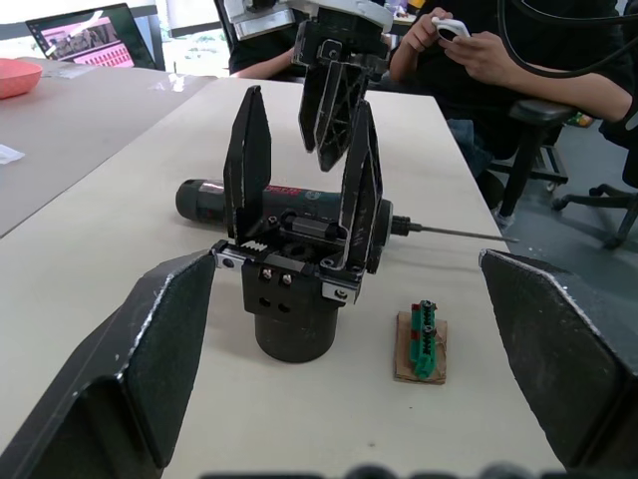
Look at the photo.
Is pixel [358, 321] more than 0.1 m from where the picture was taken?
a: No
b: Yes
b
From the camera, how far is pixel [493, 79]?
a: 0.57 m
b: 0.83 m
b
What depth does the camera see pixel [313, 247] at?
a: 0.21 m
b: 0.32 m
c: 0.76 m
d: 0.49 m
a
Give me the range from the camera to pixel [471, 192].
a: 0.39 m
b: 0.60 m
a
